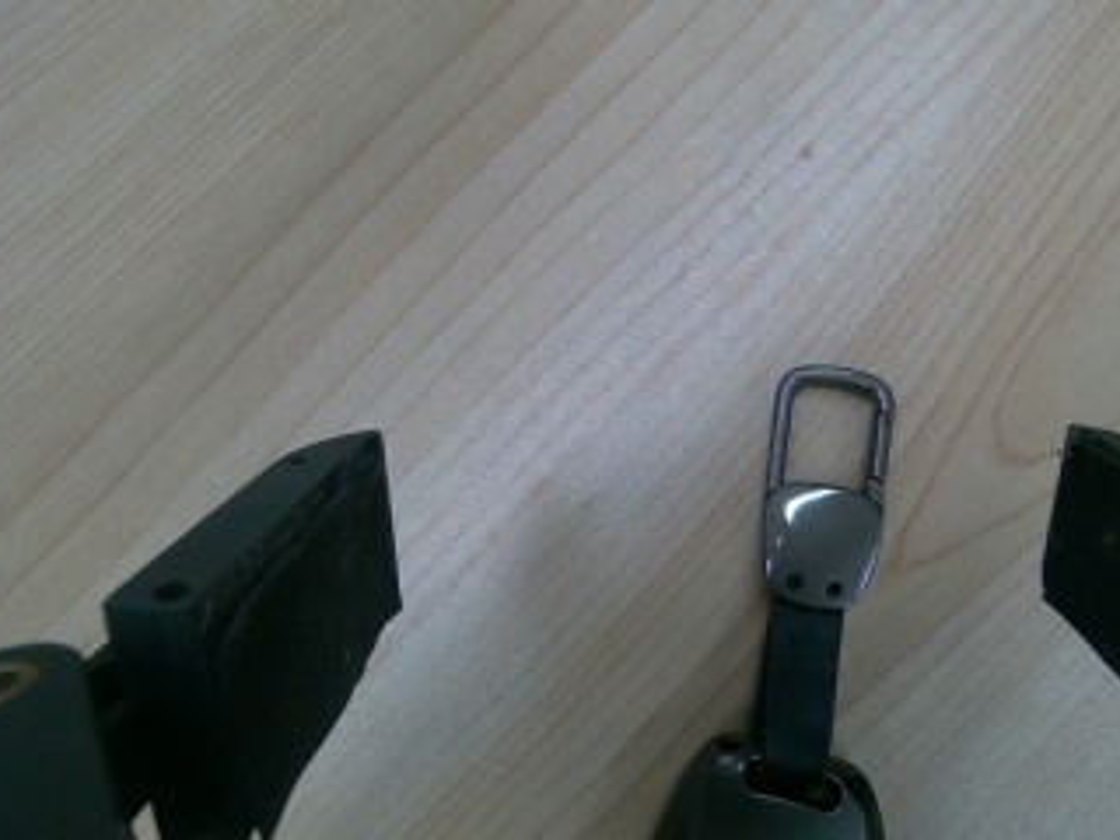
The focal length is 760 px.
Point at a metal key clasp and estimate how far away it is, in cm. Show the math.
Location: (824, 516)
Edges: (814, 607), (839, 370)
Size in pixels = sqrt((839 - 814)^2 + (607 - 370)^2) = 238 px
Actual size ≈ 4.3 cm
Depth = focal length * actual size / size in pixels = 760 * 4.3 / 238 = 13.7 cm
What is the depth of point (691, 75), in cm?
15.2
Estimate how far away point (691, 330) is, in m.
0.146
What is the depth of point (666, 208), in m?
0.149
